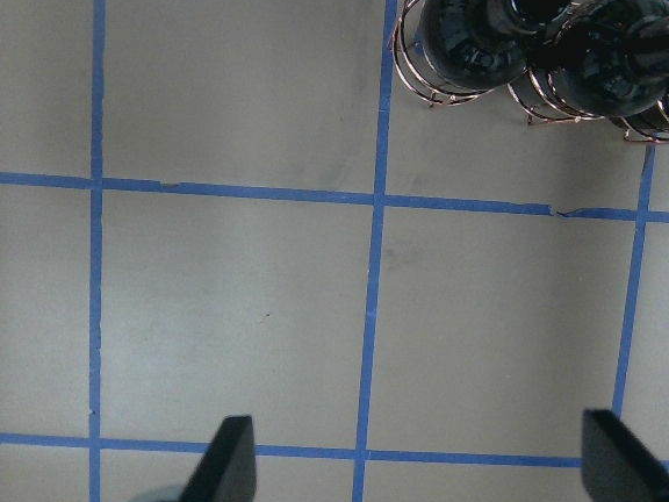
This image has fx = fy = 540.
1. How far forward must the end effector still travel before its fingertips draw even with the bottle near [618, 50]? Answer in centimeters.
14.1cm.
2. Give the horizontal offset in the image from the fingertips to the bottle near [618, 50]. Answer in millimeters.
Right 119mm.
